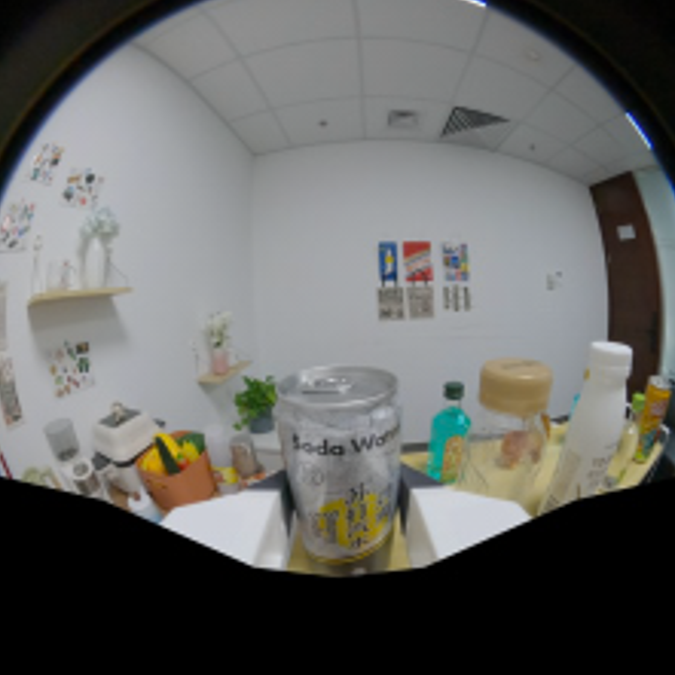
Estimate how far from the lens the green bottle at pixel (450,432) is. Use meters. 0.206 m
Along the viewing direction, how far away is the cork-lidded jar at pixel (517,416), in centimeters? 9.4 cm
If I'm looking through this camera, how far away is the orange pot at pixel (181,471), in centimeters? 48.5 cm
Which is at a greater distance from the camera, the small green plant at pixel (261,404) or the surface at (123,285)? The small green plant at pixel (261,404)
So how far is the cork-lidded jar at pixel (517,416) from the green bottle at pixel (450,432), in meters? 0.122 m
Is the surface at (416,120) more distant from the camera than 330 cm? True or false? False
